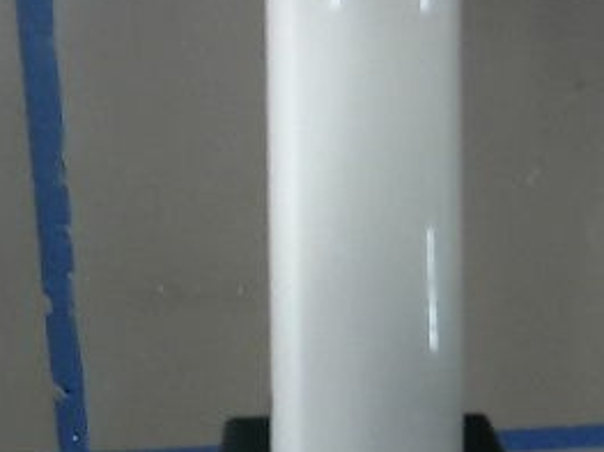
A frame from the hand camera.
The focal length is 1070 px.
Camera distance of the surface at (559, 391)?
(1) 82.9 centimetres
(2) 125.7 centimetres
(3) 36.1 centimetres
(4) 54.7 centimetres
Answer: 3
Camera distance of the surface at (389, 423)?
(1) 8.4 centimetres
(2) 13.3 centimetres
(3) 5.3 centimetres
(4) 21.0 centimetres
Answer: 2
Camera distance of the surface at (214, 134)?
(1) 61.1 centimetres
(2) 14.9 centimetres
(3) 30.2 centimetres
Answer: 3
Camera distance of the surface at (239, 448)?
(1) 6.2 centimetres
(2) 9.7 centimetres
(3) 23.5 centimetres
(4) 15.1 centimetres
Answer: 4
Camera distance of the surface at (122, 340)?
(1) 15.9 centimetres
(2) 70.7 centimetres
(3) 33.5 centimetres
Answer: 3
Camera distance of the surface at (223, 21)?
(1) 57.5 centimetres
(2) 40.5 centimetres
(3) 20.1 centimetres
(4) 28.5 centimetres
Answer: 4
